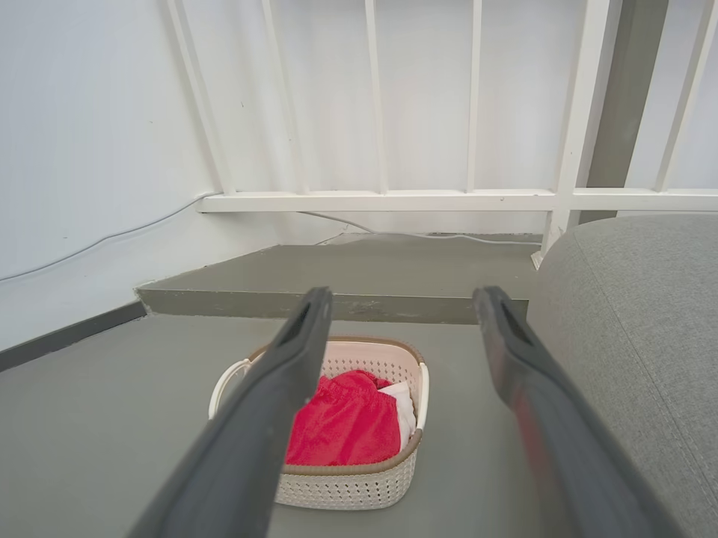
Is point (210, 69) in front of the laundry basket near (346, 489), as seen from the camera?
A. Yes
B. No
B
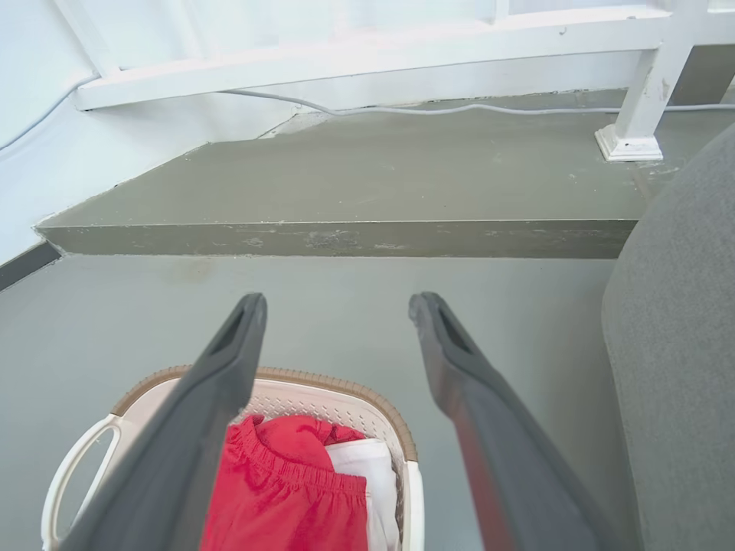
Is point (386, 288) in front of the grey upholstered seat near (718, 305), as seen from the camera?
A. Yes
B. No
B
